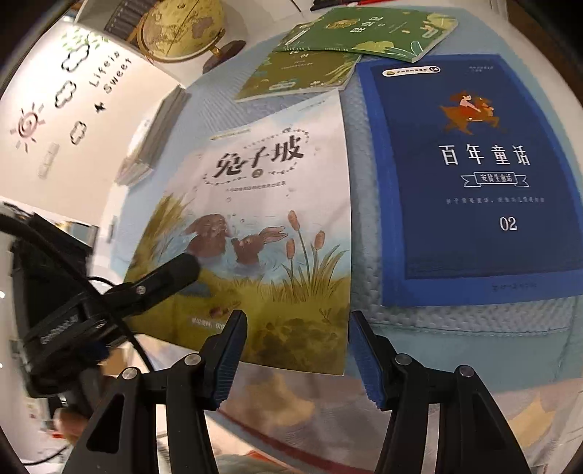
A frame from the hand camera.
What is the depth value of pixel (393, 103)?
Approximately 13.2 centimetres.
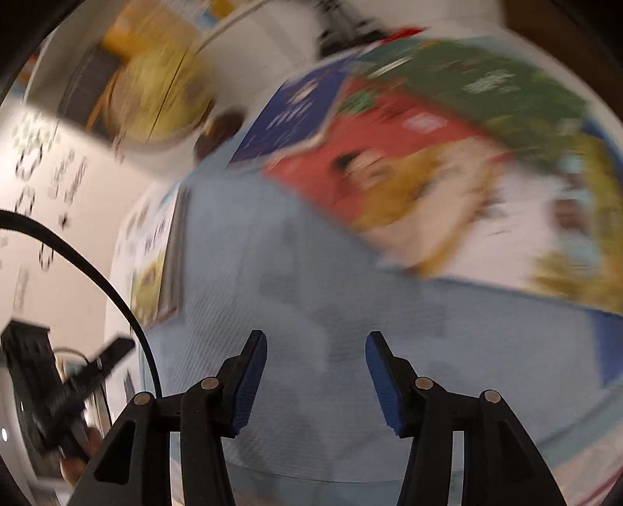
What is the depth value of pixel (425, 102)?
Approximately 15.7 centimetres.
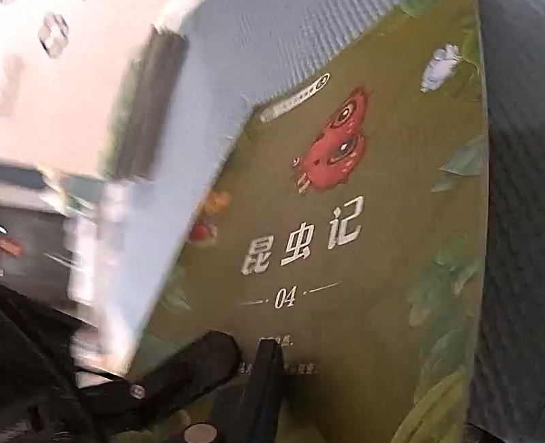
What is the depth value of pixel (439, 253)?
Approximately 9.6 centimetres.
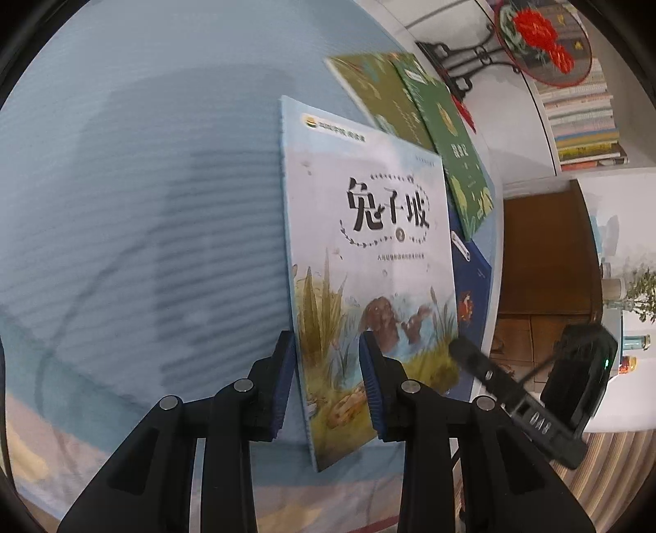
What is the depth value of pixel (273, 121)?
Approximately 12.2 centimetres.
